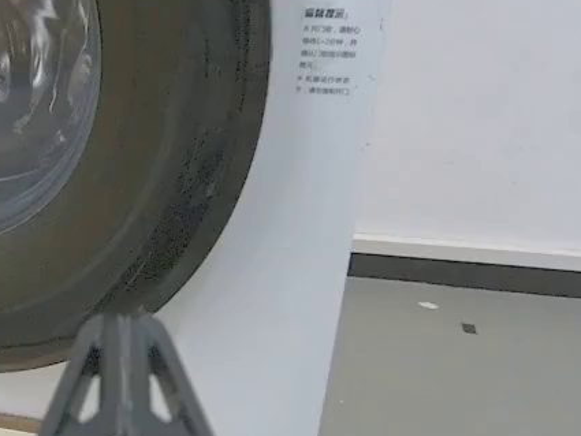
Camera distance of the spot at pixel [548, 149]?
97.1 cm

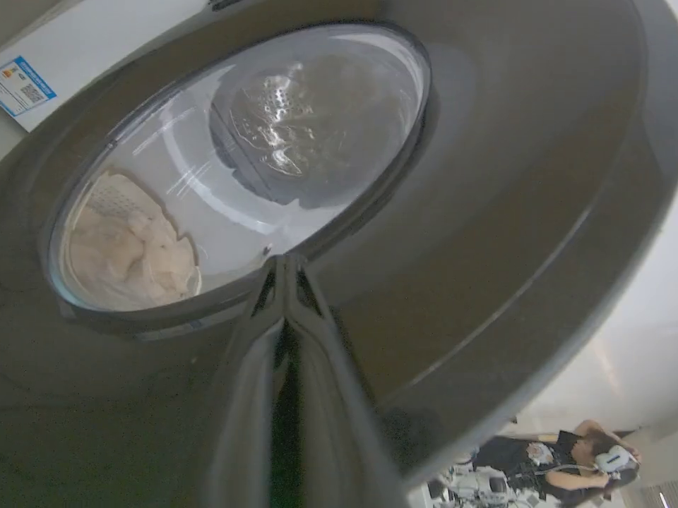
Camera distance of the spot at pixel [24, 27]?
52.4 cm

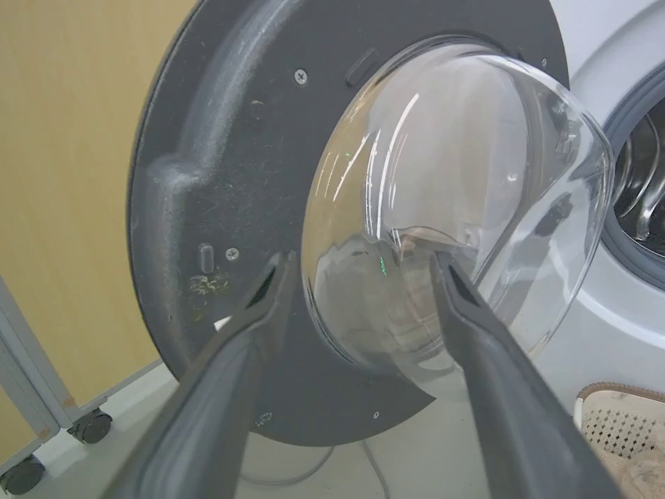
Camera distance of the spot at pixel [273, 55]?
18.7 cm

